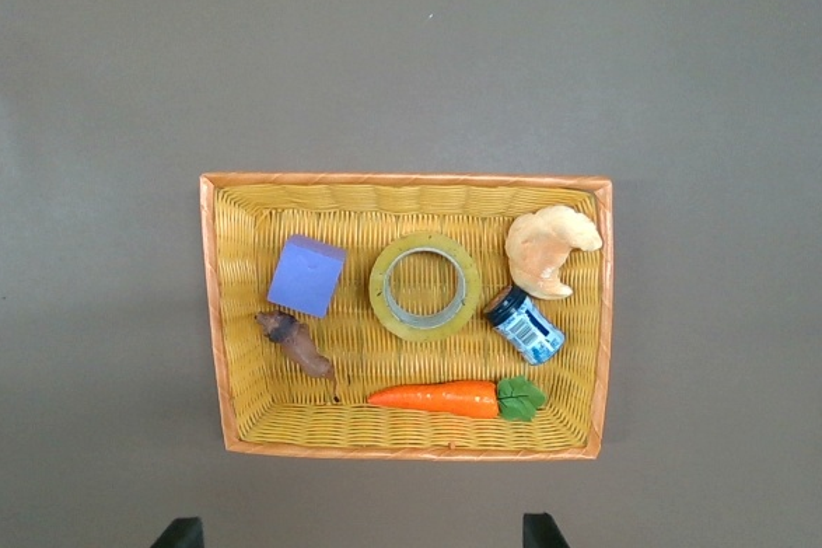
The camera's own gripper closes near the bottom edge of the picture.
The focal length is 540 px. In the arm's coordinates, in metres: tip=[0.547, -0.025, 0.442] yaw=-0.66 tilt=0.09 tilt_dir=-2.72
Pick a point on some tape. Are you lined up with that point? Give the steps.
Tape: at (412, 327)
Where the gripper would land: (403, 304)
Gap right in the picture: about 0.010 m
Gap up in the picture: about -0.020 m
Picture right, in the arm's axes = (cos(yaw), sin(yaw)) = (cos(-0.66), sin(-0.66)) = (0.790, -0.613)
Picture up, in the arm's axes = (-sin(yaw), cos(yaw)) = (0.613, 0.790)
Move = gap right * picture right + gap up * picture up = 0.010 * (0.790, -0.613) + (-0.020) * (0.613, 0.790) = (-0.004, -0.022) m
Target = tip + move = (0.547, -0.025) + (-0.004, -0.022) = (0.543, -0.047) m
Distance to move = sqrt((-0.004)^2 + (-0.022)^2) = 0.022 m
Lined up (within 0.02 m)? 0.022 >= 0.02, so no
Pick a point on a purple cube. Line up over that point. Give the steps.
Purple cube: at (305, 278)
Where the gripper would land: (403, 304)
Gap right in the picture: about -0.092 m
Gap up in the picture: about 0.036 m
Picture right, in the arm's axes = (cos(yaw), sin(yaw)) = (cos(-0.66), sin(-0.66)) = (0.790, -0.613)
Picture up, in the arm's axes = (-sin(yaw), cos(yaw)) = (0.613, 0.790)
Move = gap right * picture right + gap up * picture up = -0.092 * (0.790, -0.613) + 0.036 * (0.613, 0.790) = (-0.051, 0.085) m
Target = tip + move = (0.547, -0.025) + (-0.051, 0.085) = (0.496, 0.060) m
Distance to move = sqrt((-0.051)^2 + 0.085^2) = 0.099 m
Lined up already (within 0.02 m)? 0.099 >= 0.02, so no
